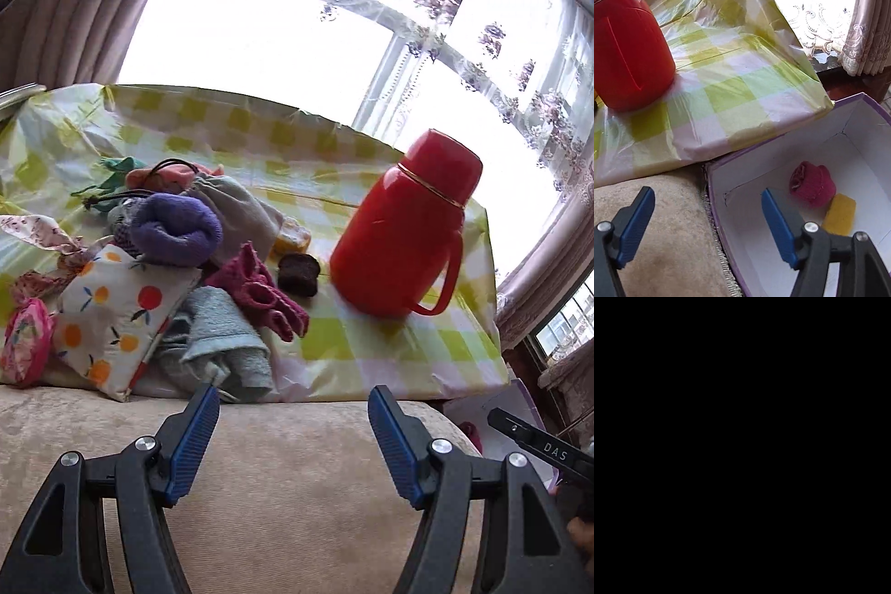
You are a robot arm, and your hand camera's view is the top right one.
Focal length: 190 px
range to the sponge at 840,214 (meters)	0.261
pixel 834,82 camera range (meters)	1.178
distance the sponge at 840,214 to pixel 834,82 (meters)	1.193
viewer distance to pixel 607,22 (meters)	0.124
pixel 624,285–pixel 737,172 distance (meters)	0.207
